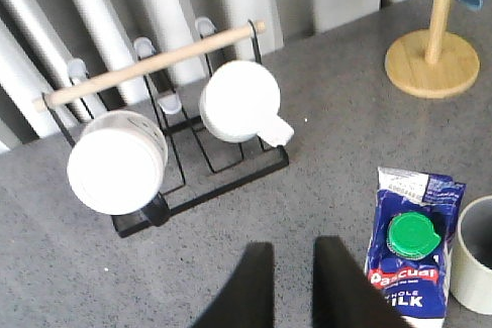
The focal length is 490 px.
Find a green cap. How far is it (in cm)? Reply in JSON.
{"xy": [413, 238], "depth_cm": 35.6}
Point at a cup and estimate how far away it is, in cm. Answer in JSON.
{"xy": [488, 274], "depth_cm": 44.0}
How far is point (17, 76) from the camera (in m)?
0.626
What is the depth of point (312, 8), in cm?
78.9
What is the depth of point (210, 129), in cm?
58.3
